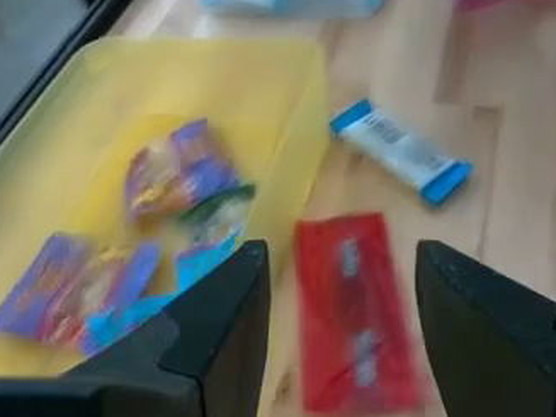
- As seen in the frame, should the red packet be carried up or down to reach the blue-and-white bar?
[A] down [B] up
- B
- Estimate the width of the red packet: is it above 7 cm?
[A] No [B] Yes
- A
- which way would the blue-and-white bar have to go, left or right, to be in the middle of the frame horizontally?
[A] left [B] right
- A
